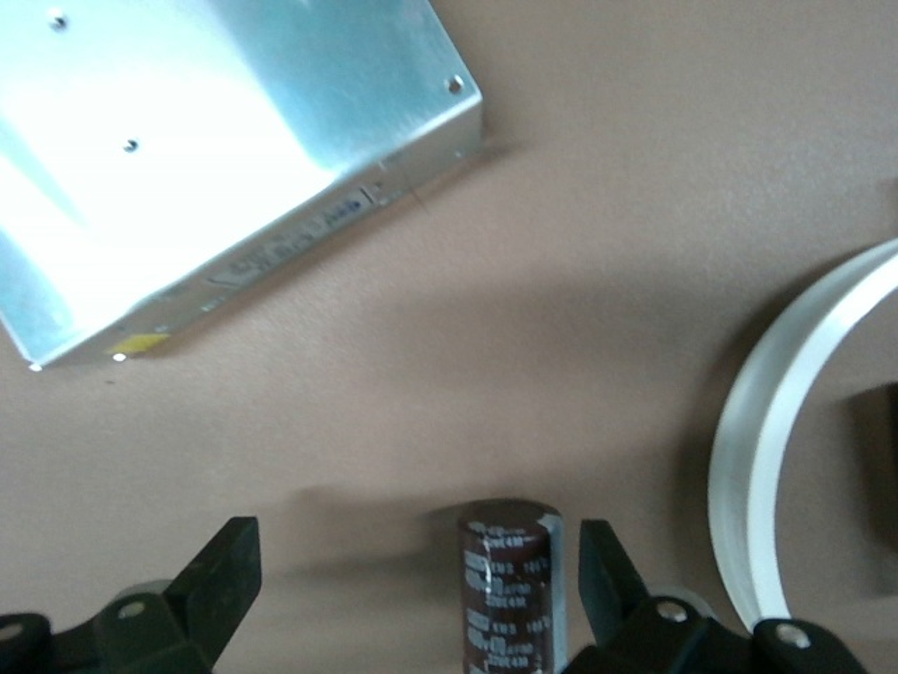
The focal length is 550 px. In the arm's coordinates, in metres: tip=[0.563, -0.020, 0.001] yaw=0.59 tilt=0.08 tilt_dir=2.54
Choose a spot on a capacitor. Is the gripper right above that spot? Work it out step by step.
Capacitor: pixel (507, 584)
Spot straight below the gripper: (421, 539)
Gap right in the picture ≈ 0.026 m
Gap up in the picture ≈ -0.001 m
Picture right, in the arm's axes = (cos(yaw), sin(yaw)) = (cos(0.59), sin(0.59)) = (0.831, 0.556)
Picture up, in the arm's axes = (-sin(yaw), cos(yaw)) = (-0.556, 0.831)
Move = gap right · picture right + gap up · picture up = 0.026 · (0.831, 0.556) + (-0.001) · (-0.556, 0.831) = (0.022, 0.014) m
Goal = tip + move = (0.563, -0.020) + (0.022, 0.014) = (0.585, -0.006) m
Distance to move = √(0.022² + 0.014²) = 0.026 m
Lined up (within 0.02 m)? 0.026 ≥ 0.02, so no
